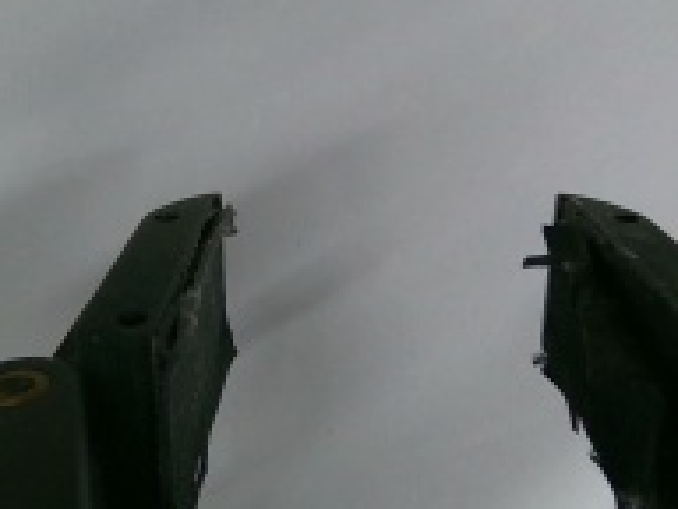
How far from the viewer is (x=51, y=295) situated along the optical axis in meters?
0.142

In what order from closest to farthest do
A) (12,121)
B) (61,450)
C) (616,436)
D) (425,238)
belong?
(61,450), (616,436), (12,121), (425,238)

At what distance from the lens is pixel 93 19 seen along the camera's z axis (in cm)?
14.4

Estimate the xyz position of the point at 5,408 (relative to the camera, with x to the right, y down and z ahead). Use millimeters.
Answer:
(-29, 13, 67)

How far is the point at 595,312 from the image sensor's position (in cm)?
9.1

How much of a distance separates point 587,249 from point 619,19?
0.325 feet

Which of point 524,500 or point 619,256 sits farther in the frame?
point 524,500

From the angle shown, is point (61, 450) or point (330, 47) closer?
point (61, 450)

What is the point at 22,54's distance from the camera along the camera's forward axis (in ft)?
0.461

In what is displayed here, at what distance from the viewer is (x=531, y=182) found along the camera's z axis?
0.167 metres

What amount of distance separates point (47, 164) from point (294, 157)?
0.047m

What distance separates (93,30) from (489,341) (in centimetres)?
10.2

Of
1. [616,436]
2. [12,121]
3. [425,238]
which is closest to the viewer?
[616,436]

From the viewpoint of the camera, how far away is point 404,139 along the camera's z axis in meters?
0.160

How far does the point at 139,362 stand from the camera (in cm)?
7.3

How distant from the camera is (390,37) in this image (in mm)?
159

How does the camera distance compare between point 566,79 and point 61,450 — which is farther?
point 566,79

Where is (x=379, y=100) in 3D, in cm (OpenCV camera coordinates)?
(0.8, -3.2, 15.9)

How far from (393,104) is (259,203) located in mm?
35

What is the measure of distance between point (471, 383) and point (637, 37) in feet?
0.288

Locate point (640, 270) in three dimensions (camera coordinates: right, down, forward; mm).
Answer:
(33, 2, 85)

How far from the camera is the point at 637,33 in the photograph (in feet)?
0.573
